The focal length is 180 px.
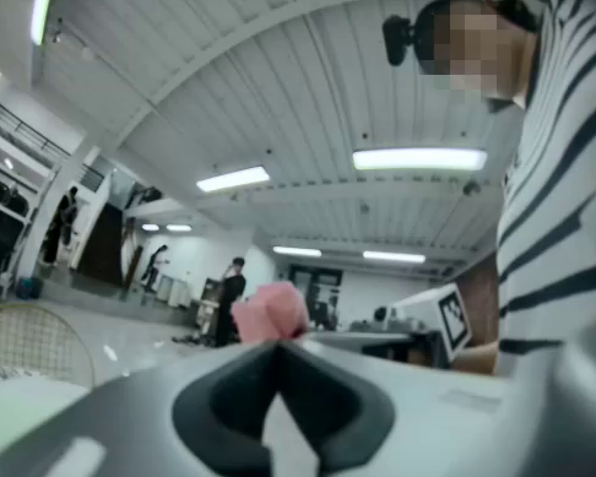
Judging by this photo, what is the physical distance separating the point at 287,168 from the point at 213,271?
2.949m

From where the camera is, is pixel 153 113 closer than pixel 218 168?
Yes

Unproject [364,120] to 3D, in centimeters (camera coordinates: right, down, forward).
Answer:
(66.4, -113.8, 161.4)

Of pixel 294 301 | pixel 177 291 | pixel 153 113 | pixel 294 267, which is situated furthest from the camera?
pixel 294 267

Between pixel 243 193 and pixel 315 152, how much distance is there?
4.843 feet

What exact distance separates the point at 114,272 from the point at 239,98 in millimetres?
5269

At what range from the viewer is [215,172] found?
9.067 feet

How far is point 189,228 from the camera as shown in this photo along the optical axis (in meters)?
4.703

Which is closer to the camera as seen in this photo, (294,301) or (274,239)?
(294,301)

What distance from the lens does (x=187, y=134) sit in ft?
6.735

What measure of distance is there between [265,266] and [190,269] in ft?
6.386

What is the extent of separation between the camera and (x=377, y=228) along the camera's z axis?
133.52 inches

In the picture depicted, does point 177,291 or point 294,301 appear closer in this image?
point 294,301

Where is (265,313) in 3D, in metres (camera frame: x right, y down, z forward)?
(-0.026, 0.061, 0.140)

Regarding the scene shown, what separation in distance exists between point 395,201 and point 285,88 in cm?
206.9

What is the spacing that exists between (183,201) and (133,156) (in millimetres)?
1297

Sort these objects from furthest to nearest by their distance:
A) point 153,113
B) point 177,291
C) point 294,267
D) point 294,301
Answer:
point 294,267 > point 177,291 > point 153,113 > point 294,301

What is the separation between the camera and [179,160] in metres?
2.548

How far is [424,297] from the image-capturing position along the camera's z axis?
0.172 meters

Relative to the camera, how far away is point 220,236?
4382 mm

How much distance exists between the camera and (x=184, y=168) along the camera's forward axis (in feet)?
9.034

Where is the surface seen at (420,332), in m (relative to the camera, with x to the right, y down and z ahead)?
(0.116, 0.086, 0.147)

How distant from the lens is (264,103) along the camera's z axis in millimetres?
1615
